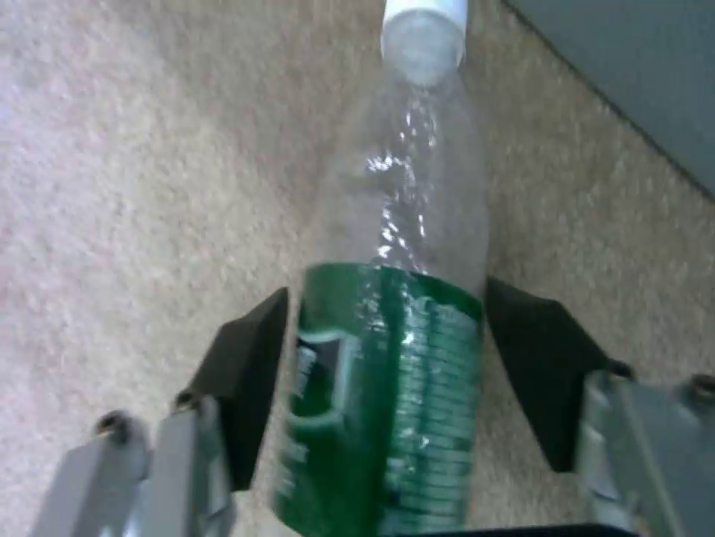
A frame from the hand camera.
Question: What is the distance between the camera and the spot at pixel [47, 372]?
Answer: 16.8 cm or so.

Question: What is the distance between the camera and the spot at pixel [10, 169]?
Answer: 17.9 cm or so.

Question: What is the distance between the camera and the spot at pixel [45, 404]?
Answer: 16.6 cm or so.

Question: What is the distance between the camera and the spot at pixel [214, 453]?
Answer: 7.6 cm or so.

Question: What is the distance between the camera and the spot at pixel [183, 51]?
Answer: 17.6 cm or so.

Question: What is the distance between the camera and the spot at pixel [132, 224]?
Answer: 17.0 cm or so.

